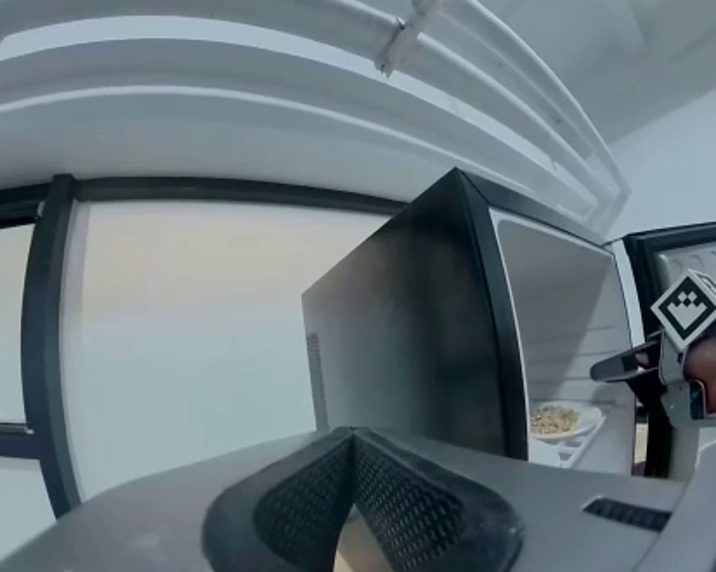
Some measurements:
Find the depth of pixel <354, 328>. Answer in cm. 26.4
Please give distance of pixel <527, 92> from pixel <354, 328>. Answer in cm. 132.8
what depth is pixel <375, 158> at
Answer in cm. 94.8
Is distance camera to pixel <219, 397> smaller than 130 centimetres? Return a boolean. True
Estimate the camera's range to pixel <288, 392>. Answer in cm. 81.9
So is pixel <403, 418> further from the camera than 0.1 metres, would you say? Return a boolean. True
